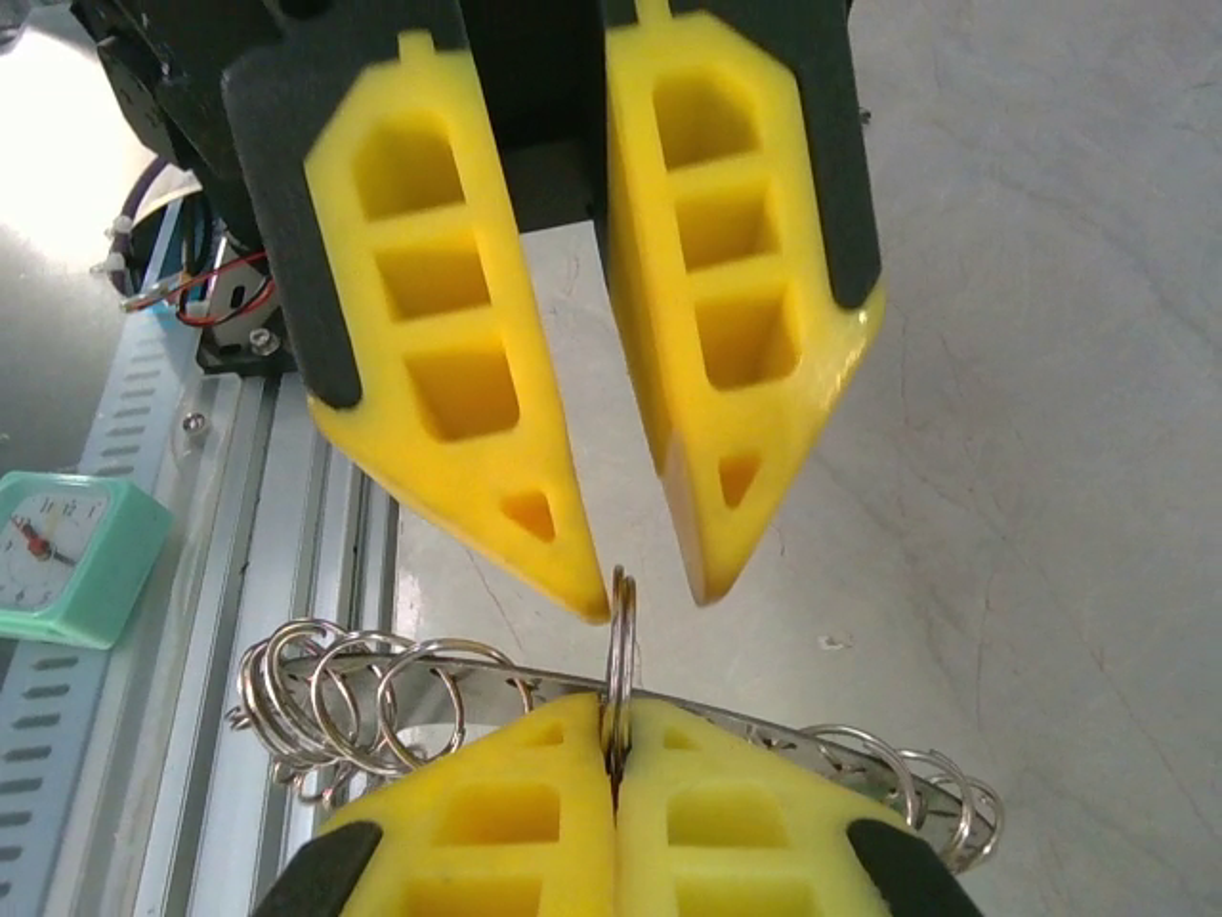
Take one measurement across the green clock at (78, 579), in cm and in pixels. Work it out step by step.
Physical size ≈ 6.4 cm
Edges: (74, 643), (86, 478)
Apparent size = √((86 − 74)² + (643 − 478)²) = 165 px
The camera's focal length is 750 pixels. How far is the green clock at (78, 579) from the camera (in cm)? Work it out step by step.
Distance from the camera = focal length × physical size ÷ apparent size = 750 × 6.4 ÷ 165 = 29.1 cm
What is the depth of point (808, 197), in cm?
8.2
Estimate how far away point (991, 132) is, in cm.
41.1
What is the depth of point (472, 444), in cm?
8.1
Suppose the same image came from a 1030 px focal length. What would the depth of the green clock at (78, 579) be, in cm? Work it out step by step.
Distance from the camera = focal length × physical size ÷ apparent size = 1030 × 6.4 ÷ 165 = 40.0 cm
